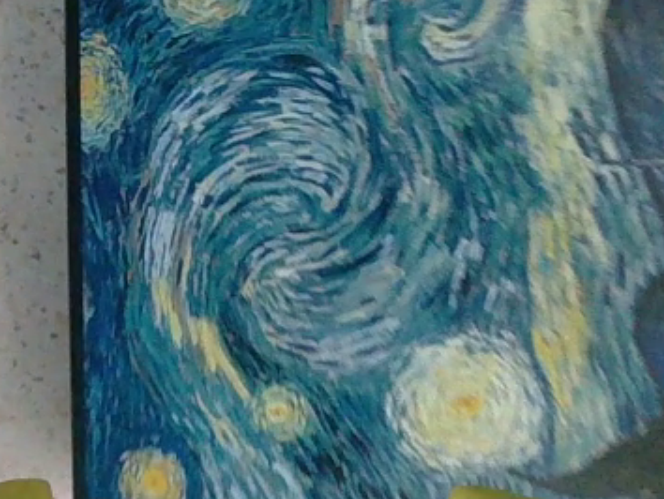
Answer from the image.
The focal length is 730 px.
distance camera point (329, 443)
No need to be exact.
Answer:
6 in.
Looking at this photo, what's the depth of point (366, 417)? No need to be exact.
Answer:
6 in.
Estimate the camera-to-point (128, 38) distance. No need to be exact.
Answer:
6 in.
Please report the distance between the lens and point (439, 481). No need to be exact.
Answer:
6 in.
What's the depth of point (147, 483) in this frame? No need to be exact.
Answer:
6 in.
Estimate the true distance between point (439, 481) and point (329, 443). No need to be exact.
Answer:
1 in.
